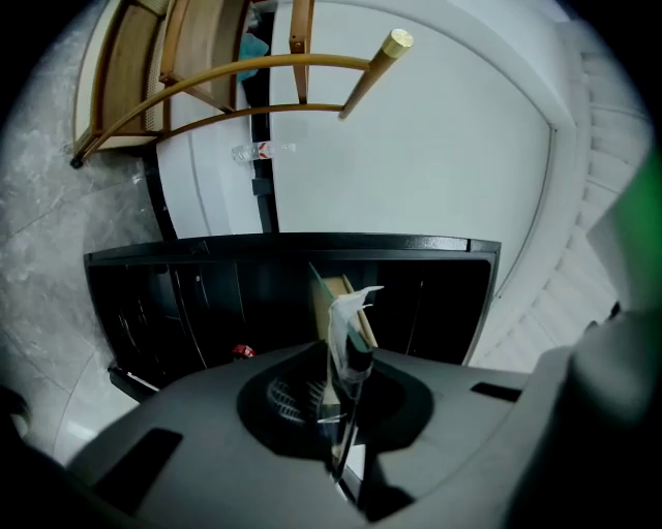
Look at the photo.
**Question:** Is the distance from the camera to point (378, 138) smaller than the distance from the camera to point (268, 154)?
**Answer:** no

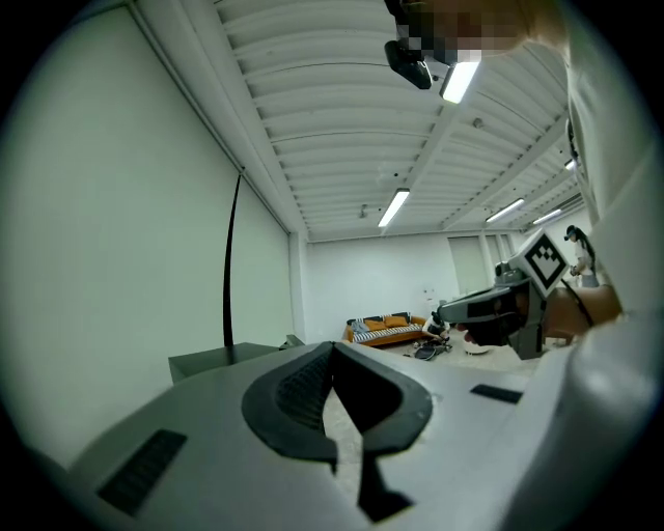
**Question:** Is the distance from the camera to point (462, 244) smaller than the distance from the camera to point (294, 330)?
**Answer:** no

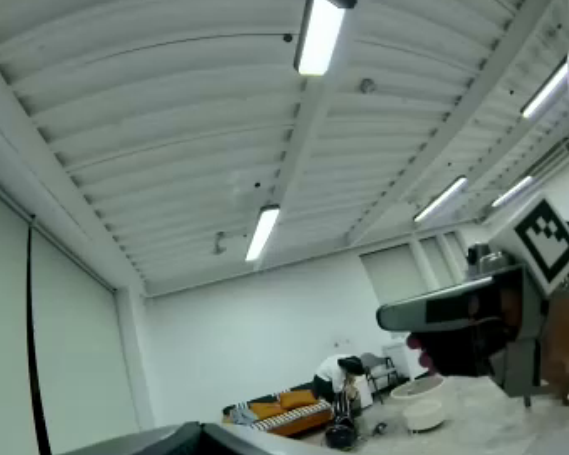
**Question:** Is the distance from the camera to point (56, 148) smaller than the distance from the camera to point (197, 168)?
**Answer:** yes

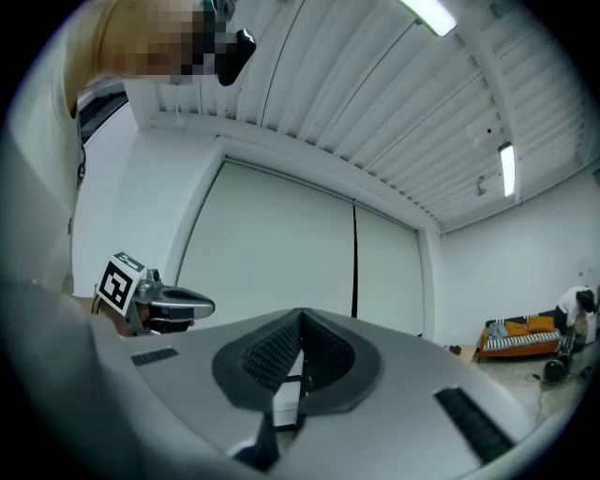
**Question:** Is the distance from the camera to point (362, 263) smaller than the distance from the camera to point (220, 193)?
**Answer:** no

